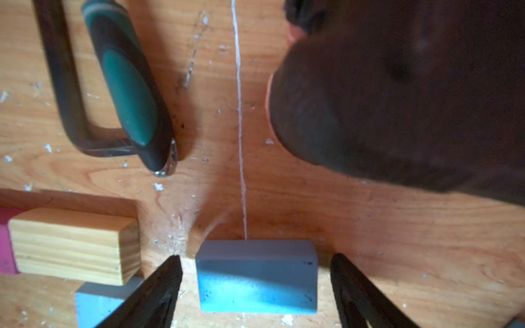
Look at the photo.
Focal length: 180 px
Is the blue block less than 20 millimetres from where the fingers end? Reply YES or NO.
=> YES.
